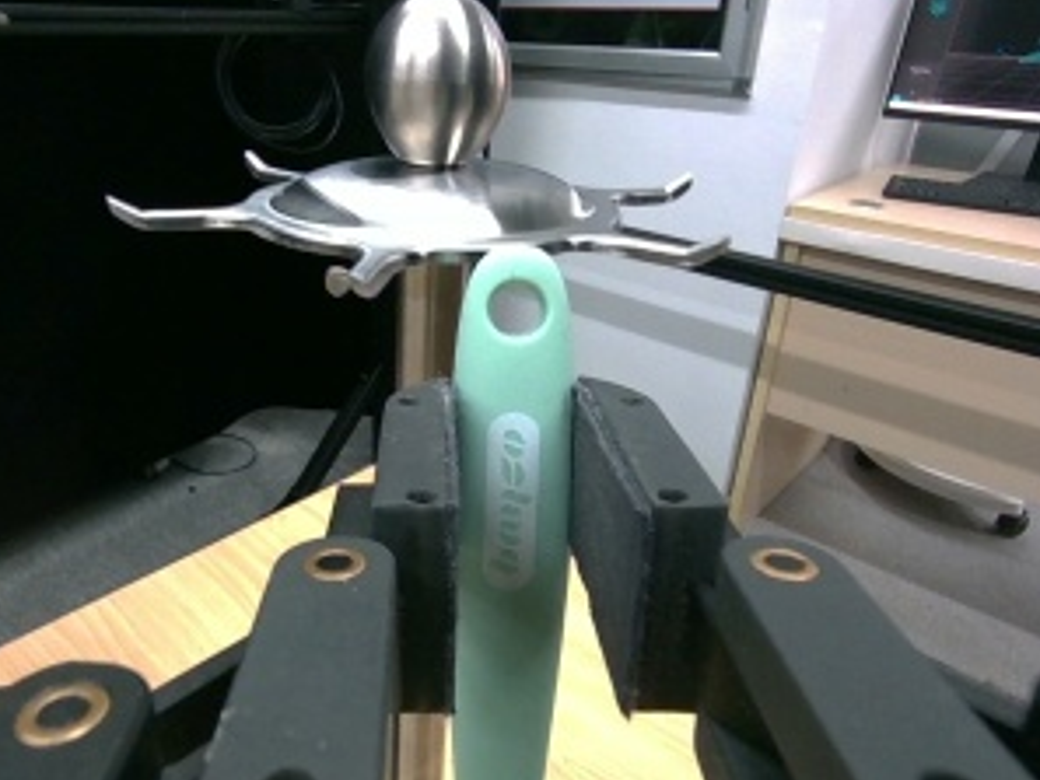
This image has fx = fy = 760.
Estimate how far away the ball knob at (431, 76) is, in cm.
15.8
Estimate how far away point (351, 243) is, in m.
0.144
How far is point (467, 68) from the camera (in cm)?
15.4
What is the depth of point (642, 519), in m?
0.075
